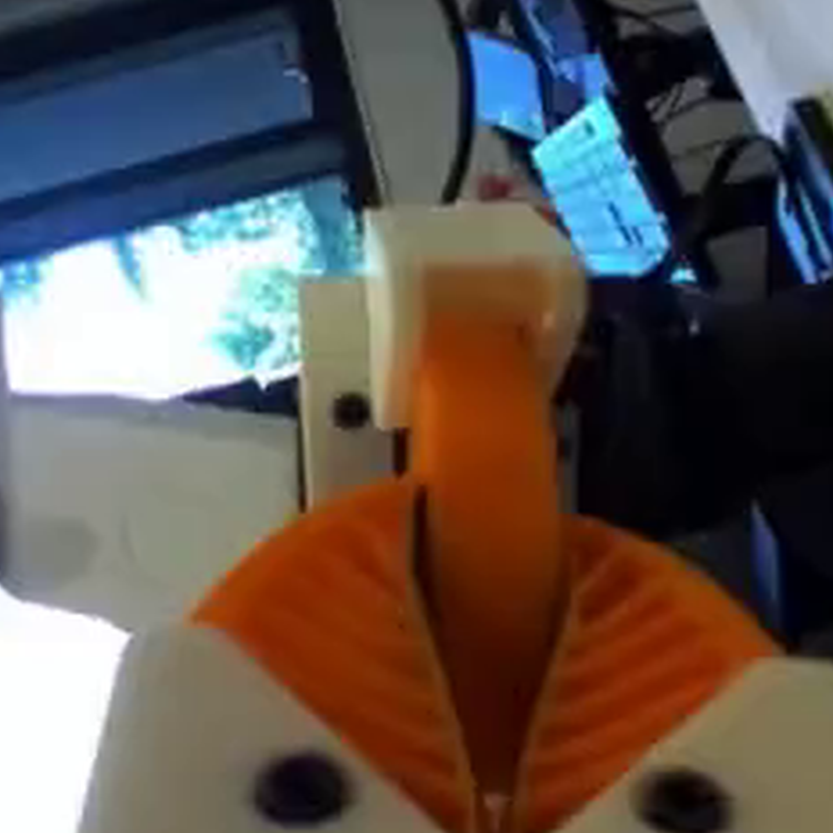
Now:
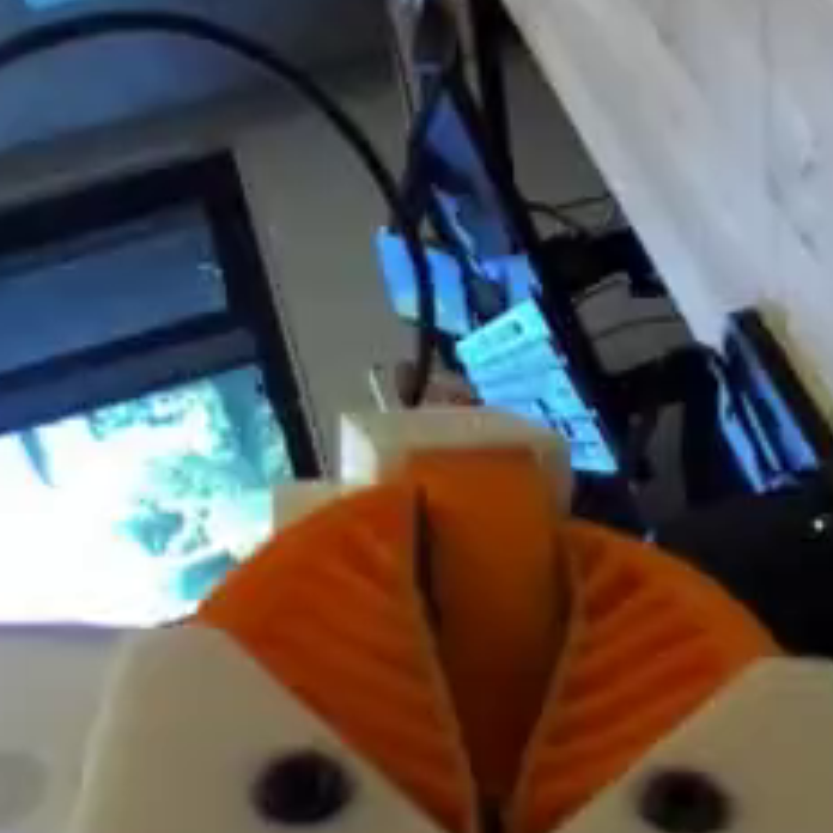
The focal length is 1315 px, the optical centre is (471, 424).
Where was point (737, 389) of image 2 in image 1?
[795, 181]
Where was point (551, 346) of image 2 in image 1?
[621, 147]
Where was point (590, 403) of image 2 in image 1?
[659, 208]
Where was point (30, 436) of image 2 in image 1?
[123, 246]
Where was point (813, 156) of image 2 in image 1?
out of view
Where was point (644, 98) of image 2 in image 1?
out of view
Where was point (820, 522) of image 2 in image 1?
out of view
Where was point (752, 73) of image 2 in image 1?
out of view
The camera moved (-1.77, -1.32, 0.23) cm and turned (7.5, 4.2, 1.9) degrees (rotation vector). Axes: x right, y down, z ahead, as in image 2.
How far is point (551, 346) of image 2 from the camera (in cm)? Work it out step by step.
In image 1: (621, 147)
Lens distortion: small
Corrected for the turn = (621, 147) rotated by (-7.5, -4.2, -1.9) degrees = (516, 321)
Shift in x = 516 - 551 = -35 px
Pixels from centre = 516 - 471 = 45 px
Depth = (focal length * move right - pixels from centre * move ahead) / shift = (1315 * (-1.77) - 45 * 0.23) / (-35) = (-2327.55 - 10.35) / (-35) = -2337.9 / (-35) = 66.8 cm
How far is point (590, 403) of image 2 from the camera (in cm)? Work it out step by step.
In image 1: (659, 208)
Lens distortion: small
Corrected for the turn = (659, 208) rotated by (-7.5, -4.2, -1.9) degrees = (555, 379)
Shift in x = 555 - 590 = -35 px
Pixels from centre = 555 - 471 = 84 px
Depth = (focal length * move right - pixels from centre * move ahead) / shift = (1315 * (-1.77) - 84 * 0.23) / (-35) = (-2327.55 - 19.32) / (-35) = -2346.87 / (-35) = 67.1 cm
